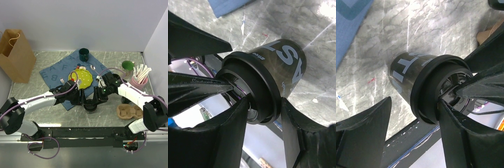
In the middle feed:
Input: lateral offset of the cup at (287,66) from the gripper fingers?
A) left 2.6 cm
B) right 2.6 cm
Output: B) right 2.6 cm
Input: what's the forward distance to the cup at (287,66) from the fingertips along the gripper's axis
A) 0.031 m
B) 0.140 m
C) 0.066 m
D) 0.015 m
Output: A) 0.031 m
